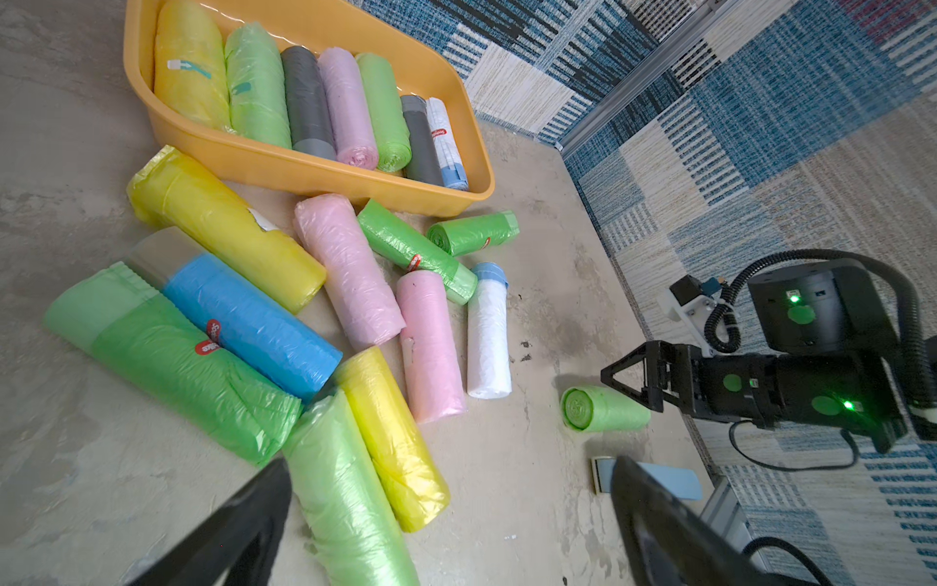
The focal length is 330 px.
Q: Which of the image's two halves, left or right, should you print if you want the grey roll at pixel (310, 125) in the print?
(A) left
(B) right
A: A
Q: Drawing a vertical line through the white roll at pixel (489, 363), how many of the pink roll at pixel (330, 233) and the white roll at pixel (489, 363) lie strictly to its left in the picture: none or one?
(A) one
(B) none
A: A
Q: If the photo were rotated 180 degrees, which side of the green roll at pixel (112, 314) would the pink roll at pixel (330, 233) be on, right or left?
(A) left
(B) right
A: A
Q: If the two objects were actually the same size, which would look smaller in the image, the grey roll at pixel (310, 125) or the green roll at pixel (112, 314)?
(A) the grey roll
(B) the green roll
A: A
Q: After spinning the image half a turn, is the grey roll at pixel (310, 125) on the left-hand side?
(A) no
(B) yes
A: A
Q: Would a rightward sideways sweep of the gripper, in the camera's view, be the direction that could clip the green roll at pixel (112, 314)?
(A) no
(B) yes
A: A
